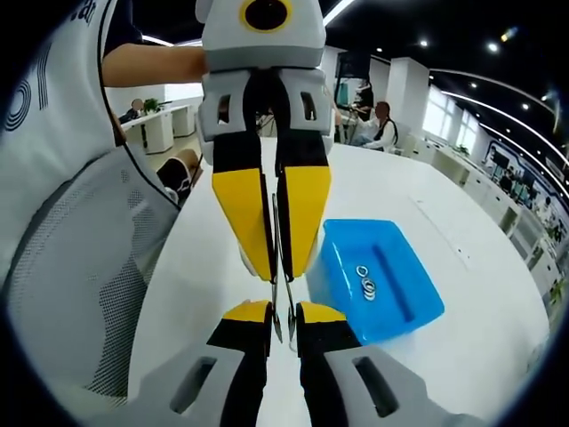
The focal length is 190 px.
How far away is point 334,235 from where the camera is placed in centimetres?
26.1

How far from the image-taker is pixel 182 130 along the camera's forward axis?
324.7 centimetres

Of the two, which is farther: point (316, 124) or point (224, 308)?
point (224, 308)

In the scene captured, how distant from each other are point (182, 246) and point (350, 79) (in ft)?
6.810

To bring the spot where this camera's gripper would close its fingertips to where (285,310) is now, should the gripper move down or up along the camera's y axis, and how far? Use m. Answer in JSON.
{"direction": "down", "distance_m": 0.044}

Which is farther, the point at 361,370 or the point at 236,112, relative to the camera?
the point at 236,112

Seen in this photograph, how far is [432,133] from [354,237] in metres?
5.481

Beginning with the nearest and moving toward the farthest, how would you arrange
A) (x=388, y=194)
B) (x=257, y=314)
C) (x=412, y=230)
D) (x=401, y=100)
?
(x=257, y=314), (x=412, y=230), (x=388, y=194), (x=401, y=100)

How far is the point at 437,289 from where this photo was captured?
0.720 feet

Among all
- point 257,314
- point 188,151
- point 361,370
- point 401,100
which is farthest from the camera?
point 401,100

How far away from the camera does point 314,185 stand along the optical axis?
81 millimetres

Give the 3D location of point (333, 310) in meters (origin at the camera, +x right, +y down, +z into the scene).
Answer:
(0.026, 0.050, 0.091)

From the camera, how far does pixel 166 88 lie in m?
3.106

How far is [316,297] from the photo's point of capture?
0.215 metres

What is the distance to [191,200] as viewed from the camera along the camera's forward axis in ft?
1.133

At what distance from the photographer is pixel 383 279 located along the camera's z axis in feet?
0.778

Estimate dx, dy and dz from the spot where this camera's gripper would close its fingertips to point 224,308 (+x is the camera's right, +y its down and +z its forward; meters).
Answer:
(-0.074, 0.041, 0.063)

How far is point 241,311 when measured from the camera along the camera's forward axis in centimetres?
8.6

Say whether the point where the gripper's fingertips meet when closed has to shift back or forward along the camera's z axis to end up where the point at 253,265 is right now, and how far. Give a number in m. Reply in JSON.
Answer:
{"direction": "back", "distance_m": 0.050}

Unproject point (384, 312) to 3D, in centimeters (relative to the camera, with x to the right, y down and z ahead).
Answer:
(12.5, 12.1, 19.5)

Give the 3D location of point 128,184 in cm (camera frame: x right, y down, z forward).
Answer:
(-25.1, -5.3, 21.8)

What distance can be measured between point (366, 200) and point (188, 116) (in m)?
4.136

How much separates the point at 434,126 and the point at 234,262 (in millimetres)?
5669

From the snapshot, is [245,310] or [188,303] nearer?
[245,310]

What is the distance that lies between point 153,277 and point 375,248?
339 millimetres

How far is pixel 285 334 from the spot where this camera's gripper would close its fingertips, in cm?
7.9

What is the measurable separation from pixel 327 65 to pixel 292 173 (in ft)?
14.976
